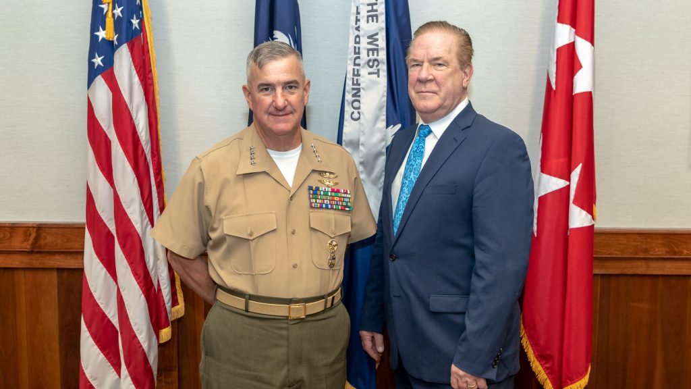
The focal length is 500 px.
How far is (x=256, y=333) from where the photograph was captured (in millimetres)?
1520

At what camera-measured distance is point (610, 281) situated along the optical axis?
2.23m

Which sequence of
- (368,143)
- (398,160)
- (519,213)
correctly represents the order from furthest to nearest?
(368,143) > (398,160) > (519,213)

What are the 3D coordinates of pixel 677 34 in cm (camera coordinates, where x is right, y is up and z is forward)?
(143, 69, 216)

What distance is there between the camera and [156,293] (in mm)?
2061

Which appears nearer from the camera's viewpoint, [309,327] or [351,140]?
[309,327]

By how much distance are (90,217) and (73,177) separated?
39 cm

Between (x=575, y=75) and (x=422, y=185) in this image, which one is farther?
(x=575, y=75)

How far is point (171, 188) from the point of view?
7.51ft

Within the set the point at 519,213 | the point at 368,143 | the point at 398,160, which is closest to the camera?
the point at 519,213

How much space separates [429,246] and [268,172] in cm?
54

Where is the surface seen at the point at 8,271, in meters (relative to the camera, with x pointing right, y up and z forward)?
(-1.52, -0.35, 2.25)

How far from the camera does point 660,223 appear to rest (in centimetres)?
225

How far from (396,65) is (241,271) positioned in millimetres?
1028

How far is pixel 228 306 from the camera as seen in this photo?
1.56m

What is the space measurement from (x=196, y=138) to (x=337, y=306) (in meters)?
1.08

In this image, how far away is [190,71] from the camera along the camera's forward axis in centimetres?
222

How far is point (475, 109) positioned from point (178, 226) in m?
1.39

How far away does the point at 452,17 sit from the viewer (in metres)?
2.20

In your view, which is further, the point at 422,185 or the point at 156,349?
the point at 156,349

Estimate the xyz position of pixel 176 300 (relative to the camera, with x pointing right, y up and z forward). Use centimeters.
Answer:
(-73, -46, 217)

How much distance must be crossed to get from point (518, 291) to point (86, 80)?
198 centimetres

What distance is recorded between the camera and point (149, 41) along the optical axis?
2.02 m
